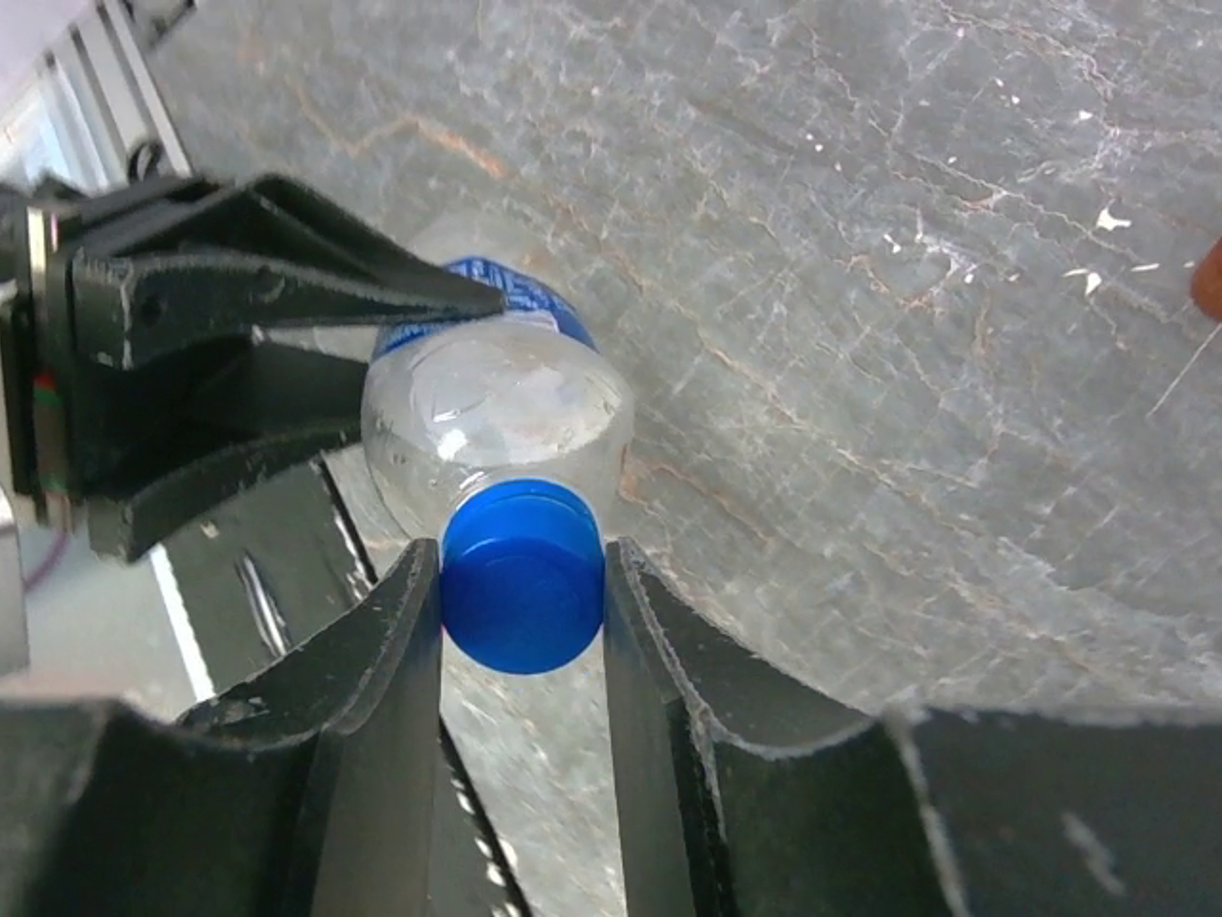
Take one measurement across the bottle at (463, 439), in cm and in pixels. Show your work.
Actual size: about 7.3 cm
Opposite edges: (363, 424), (622, 464)
Size in pixels = sqrt((622 - 363)^2 + (464 - 424)^2) = 262 px
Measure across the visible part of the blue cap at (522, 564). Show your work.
Actual size: about 3.3 cm
Opposite edges: (522, 480), (522, 673)
Size in pixels = 673 - 480 = 193 px
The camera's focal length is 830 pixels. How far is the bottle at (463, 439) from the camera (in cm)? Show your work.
Depth = focal length * actual size / size in pixels = 830 * 7.3 / 262 = 23.1 cm
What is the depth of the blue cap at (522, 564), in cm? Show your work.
Depth = focal length * actual size / size in pixels = 830 * 3.3 / 193 = 14.2 cm
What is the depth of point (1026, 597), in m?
0.30
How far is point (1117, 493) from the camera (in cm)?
29.5
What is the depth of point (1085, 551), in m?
0.30
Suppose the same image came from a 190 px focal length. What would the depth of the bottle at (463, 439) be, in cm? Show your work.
Depth = focal length * actual size / size in pixels = 190 * 7.3 / 262 = 5.3 cm
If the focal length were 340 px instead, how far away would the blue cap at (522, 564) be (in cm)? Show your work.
Depth = focal length * actual size / size in pixels = 340 * 3.3 / 193 = 5.8 cm
